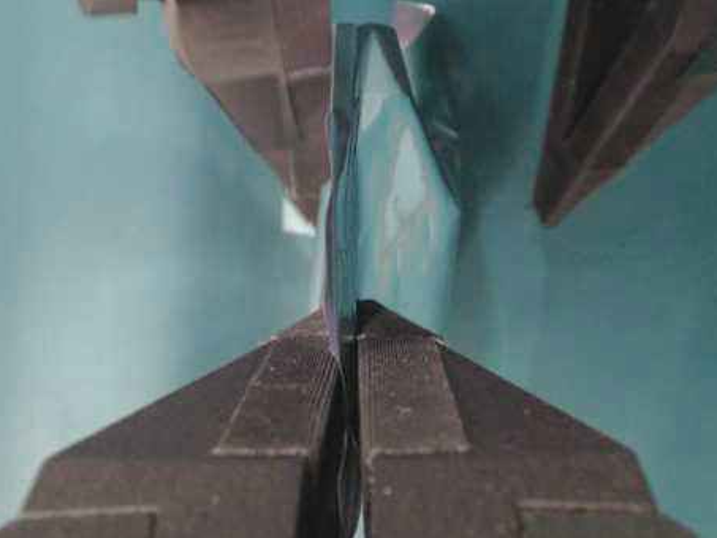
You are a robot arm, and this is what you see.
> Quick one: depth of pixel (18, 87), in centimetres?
About 27.4 centimetres.
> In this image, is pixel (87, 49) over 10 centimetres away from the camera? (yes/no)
yes
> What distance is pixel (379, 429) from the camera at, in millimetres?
Its depth is about 99 millimetres.
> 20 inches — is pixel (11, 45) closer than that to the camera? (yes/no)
yes
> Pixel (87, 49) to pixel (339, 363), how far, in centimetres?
About 17.8 centimetres apart.
